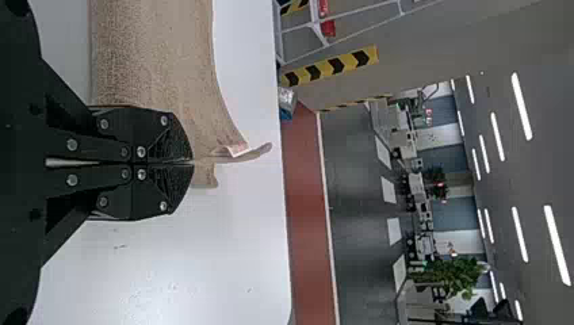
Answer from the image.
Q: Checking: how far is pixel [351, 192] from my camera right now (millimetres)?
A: 4106
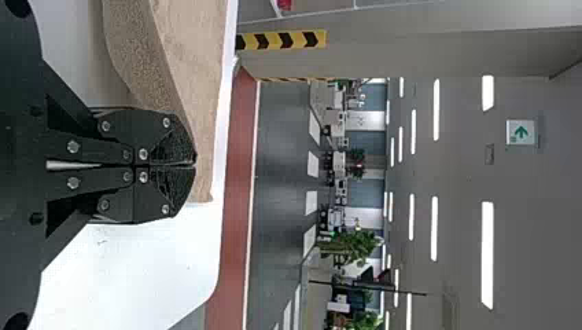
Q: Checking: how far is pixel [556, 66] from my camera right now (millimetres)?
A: 2357
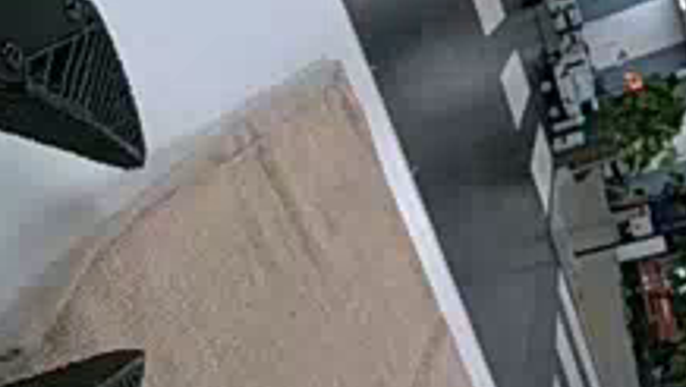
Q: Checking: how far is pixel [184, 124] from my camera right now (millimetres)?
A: 333
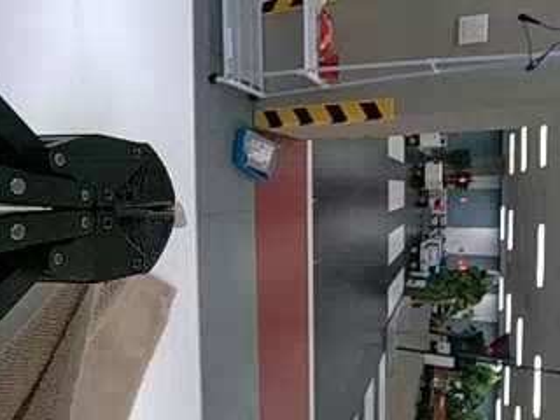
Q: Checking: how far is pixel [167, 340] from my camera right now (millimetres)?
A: 439
